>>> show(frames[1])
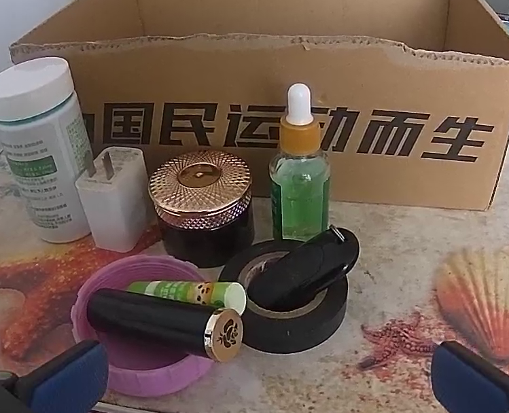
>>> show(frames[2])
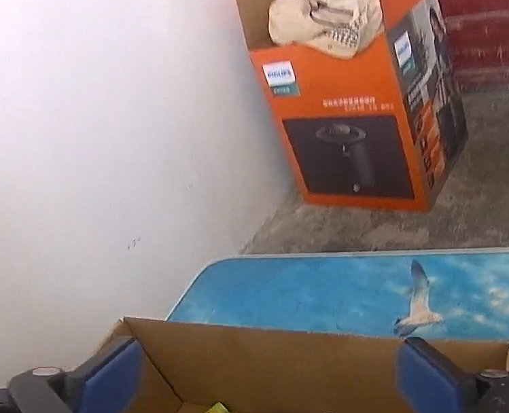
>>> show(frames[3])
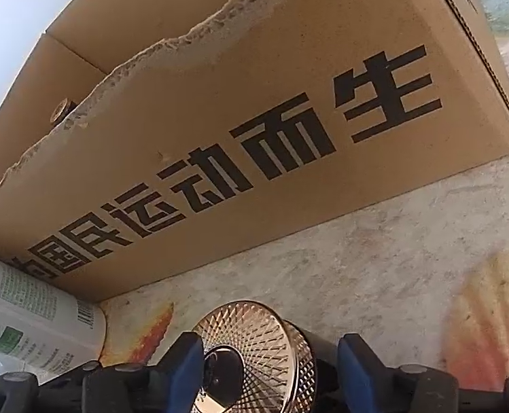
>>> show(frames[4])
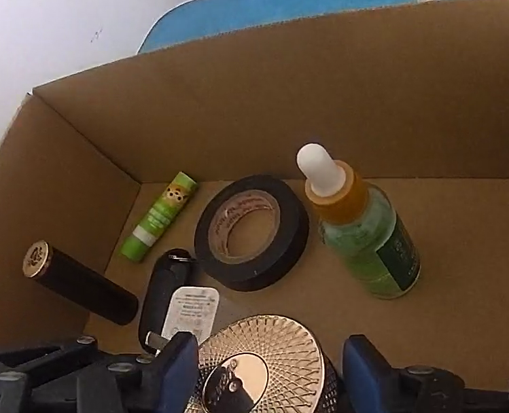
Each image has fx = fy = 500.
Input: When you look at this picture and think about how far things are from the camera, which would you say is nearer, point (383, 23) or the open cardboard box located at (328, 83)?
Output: Point (383, 23)
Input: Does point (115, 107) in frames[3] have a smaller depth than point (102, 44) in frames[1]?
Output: Yes
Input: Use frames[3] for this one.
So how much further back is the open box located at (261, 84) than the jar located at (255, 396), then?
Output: 0.022 m
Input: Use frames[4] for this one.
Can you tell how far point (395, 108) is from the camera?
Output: 0.218 m
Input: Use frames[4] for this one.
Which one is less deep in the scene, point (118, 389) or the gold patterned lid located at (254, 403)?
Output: Point (118, 389)
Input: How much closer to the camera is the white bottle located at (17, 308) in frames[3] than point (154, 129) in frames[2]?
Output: 0.982 m
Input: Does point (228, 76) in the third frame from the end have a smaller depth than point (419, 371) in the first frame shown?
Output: No
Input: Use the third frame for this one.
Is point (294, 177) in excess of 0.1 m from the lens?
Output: Yes
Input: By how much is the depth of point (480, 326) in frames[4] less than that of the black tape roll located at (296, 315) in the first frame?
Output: 0.034 m
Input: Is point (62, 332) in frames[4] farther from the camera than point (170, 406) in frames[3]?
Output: Yes
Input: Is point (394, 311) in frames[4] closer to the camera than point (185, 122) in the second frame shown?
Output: Yes
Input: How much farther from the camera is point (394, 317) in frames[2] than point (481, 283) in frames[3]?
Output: 0.307 m
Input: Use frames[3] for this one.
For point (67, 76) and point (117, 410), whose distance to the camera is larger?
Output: Point (67, 76)
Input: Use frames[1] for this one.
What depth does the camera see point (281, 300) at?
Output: 0.246 m
